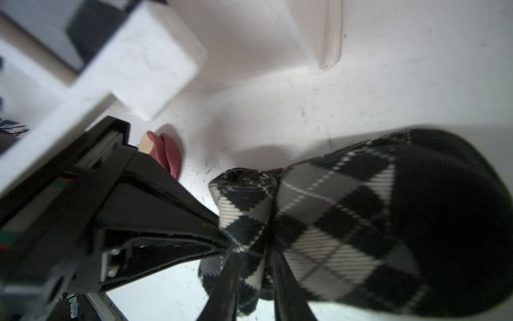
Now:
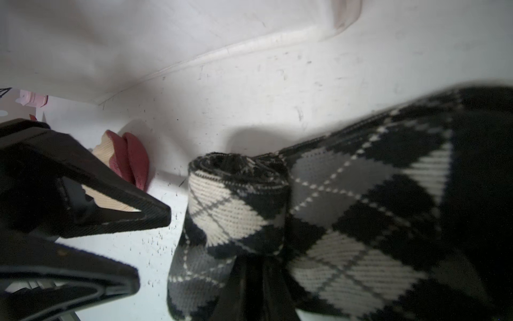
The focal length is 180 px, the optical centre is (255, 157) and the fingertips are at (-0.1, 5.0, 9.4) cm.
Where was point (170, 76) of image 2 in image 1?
[198, 96]
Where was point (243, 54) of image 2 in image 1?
[254, 83]
